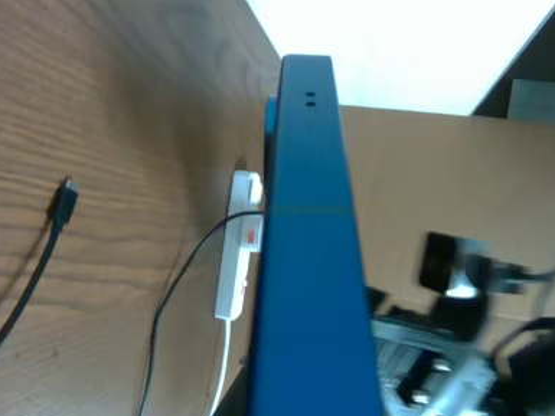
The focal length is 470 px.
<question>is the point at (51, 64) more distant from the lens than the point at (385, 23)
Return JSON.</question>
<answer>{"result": false}</answer>
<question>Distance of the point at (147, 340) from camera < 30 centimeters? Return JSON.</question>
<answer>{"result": false}</answer>
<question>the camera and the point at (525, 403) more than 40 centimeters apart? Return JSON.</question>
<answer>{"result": false}</answer>
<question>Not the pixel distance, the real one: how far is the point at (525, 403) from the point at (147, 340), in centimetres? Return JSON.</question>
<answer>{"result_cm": 33.1}</answer>
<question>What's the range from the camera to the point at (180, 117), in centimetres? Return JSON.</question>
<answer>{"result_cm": 46.5}</answer>
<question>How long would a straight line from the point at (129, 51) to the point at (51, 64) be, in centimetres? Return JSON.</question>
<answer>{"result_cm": 8.9}</answer>
